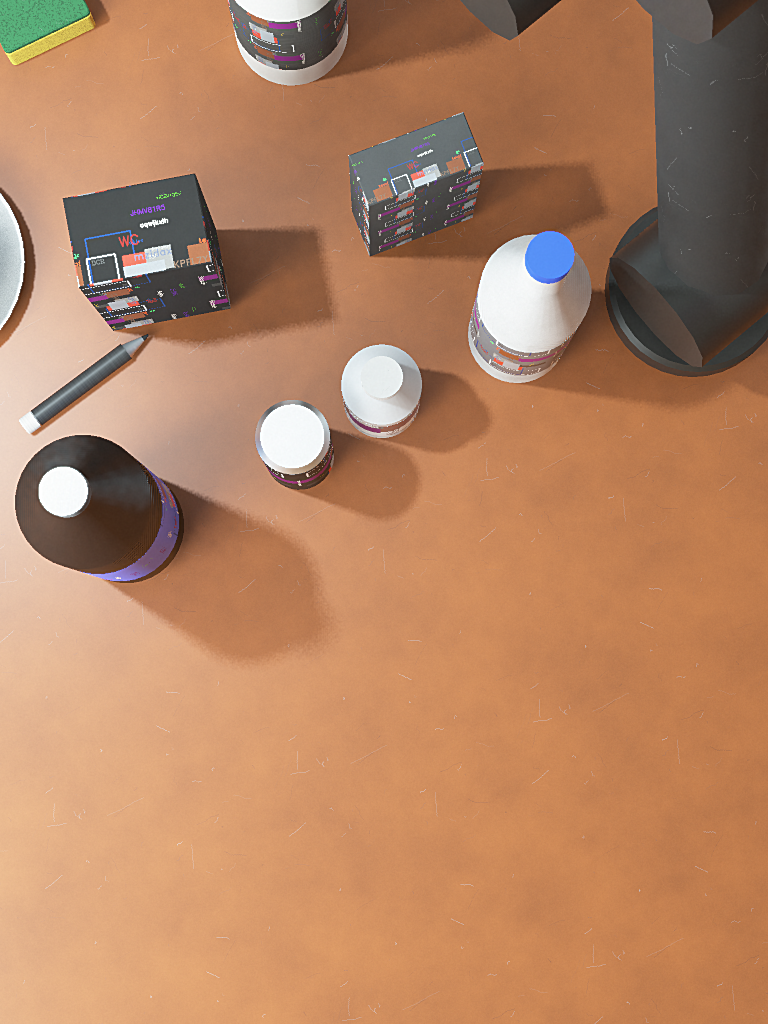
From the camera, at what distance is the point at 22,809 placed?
151.5 centimetres

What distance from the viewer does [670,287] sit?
138.7 cm

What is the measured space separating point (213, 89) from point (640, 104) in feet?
1.096

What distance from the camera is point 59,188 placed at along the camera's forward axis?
155.2cm

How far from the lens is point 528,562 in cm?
153.0

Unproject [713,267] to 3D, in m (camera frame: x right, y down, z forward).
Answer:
(0.222, -0.164, 1.339)

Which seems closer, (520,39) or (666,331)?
(666,331)

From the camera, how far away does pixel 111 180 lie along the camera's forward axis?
155.2 cm

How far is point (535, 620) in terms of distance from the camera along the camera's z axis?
60.12 inches

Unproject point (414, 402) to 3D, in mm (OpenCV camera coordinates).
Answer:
(22, -80, 1449)

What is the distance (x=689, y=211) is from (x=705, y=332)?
15.6cm

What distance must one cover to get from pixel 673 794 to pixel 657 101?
579 mm

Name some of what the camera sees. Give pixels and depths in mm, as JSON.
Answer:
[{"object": "box", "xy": [147, 252], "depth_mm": 1366}]

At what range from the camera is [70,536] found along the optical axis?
49.71 inches

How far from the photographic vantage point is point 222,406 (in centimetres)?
153.9

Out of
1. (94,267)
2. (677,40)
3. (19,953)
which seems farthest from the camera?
(19,953)

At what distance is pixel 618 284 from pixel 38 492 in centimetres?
47.3

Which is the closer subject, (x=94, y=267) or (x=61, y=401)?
(x=94, y=267)
